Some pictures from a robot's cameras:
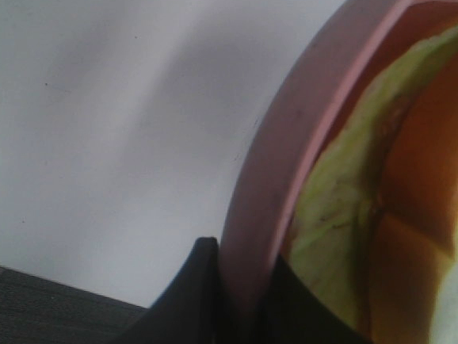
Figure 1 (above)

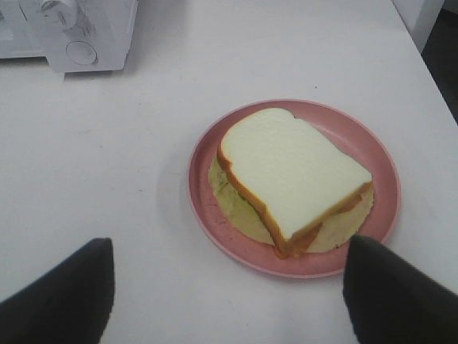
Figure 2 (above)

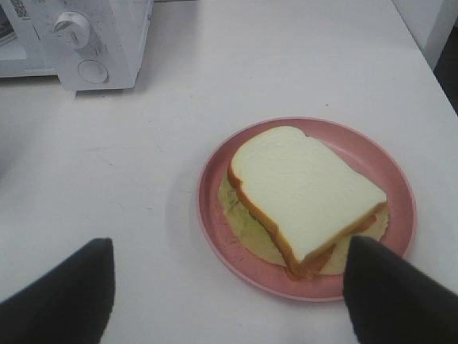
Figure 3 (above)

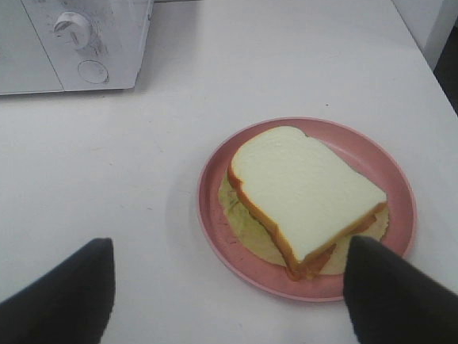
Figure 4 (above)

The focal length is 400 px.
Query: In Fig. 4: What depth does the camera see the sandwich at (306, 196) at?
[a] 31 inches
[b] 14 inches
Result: b
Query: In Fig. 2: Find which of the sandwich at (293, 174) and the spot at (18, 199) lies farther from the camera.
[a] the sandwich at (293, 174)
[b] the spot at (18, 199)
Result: b
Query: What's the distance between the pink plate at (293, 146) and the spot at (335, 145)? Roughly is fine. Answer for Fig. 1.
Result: 1 inch
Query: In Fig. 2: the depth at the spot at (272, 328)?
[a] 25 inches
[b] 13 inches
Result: b
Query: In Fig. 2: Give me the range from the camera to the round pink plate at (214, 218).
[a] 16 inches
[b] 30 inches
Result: a
